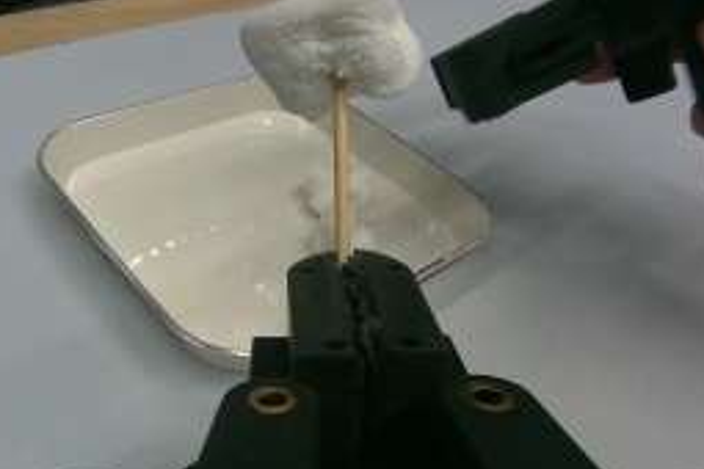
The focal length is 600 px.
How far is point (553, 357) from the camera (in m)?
0.228
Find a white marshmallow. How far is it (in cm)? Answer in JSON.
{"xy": [324, 31], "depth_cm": 15.6}
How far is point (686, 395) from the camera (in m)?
0.222
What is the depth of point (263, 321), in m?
0.221
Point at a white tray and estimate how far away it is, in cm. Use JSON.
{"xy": [175, 172], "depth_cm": 27.7}
